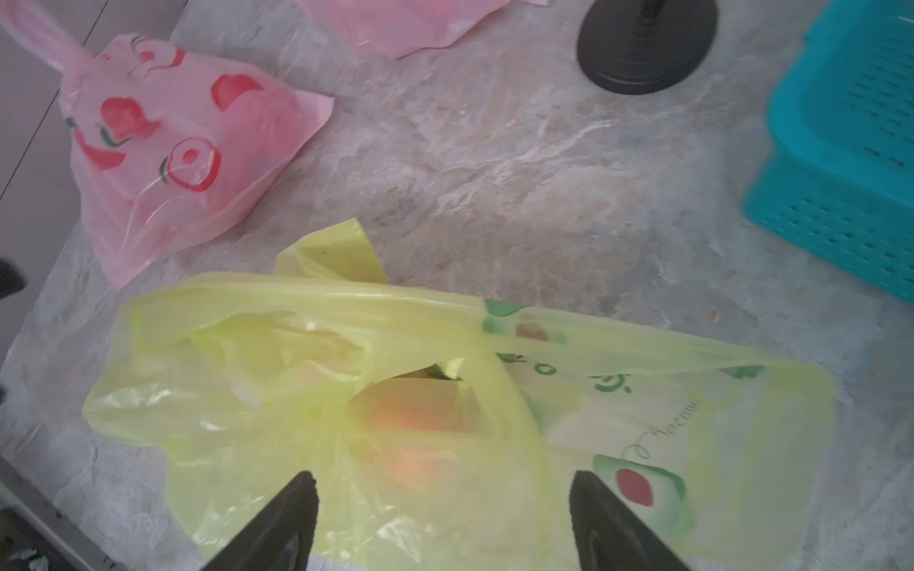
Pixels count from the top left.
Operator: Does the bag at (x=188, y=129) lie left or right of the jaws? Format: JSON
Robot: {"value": "left"}
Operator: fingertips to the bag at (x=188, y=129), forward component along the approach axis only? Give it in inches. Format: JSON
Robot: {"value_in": 11.0}
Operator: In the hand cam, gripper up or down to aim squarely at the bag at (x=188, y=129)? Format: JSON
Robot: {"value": "up"}
